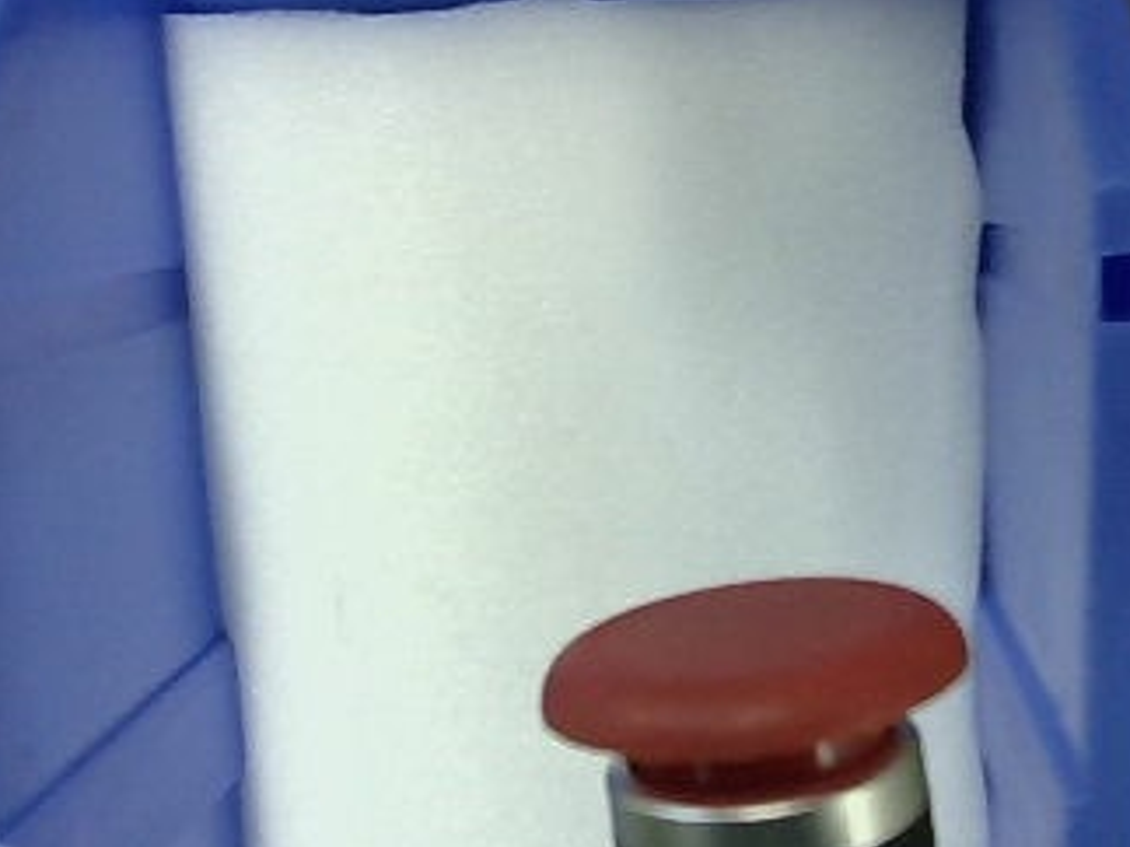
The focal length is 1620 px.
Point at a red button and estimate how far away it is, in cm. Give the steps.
Pixel: (753, 670)
Edges: (544, 689), (949, 689)
Size in pixels = 949 - 544 = 405 px
True size: about 3.4 cm
Depth = focal length * true size / size in pixels = 1620 * 3.4 / 405 = 13.6 cm
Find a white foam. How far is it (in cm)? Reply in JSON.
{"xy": [571, 302], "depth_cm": 35.2}
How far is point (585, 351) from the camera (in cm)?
35.3
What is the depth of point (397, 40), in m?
0.343
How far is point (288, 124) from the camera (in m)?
0.347
